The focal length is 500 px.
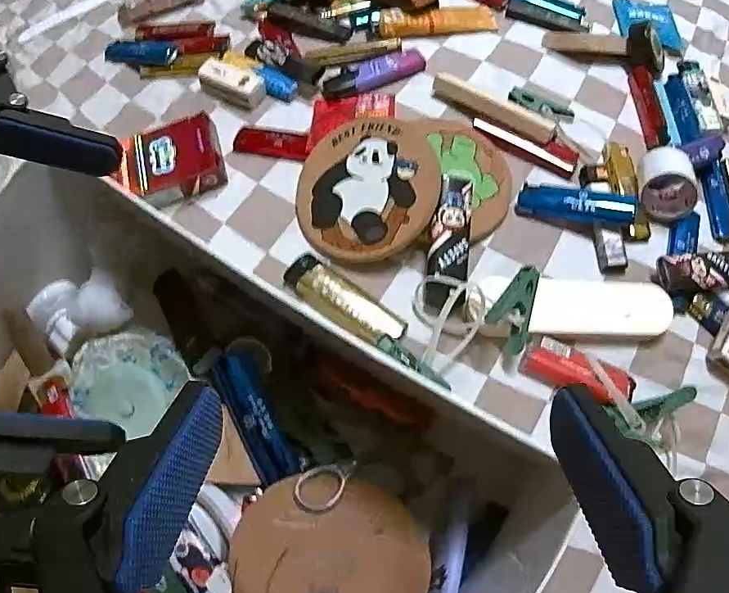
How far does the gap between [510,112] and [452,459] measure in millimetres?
236

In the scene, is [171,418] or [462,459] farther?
[462,459]

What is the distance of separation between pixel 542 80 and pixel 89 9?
460mm

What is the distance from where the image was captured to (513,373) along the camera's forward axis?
0.29m

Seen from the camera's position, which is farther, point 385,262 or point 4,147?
point 385,262

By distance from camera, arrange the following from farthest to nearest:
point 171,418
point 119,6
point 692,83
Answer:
point 119,6
point 692,83
point 171,418

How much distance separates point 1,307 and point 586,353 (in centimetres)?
35.3

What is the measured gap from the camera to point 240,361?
0.841ft

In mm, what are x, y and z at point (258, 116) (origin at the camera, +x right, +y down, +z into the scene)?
(-84, -138, 369)

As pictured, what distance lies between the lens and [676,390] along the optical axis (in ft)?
0.90

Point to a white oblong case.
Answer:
(597, 309)

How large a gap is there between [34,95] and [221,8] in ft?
0.66

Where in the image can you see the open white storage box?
[536,442]

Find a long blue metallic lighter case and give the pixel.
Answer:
(254,418)

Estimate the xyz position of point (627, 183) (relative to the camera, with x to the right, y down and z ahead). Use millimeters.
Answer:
(185, -77, 316)

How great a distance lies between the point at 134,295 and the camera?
0.29 meters

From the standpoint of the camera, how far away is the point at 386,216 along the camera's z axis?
302mm

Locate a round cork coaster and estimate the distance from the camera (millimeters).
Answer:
(331,573), 215 millimeters

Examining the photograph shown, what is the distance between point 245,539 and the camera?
218 mm

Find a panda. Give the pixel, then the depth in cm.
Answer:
(360, 188), 31.1 cm

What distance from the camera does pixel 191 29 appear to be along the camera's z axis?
1.289ft

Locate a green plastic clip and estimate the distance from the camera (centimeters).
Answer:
[511,303], 26.9 centimeters

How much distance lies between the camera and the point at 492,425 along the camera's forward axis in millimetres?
163
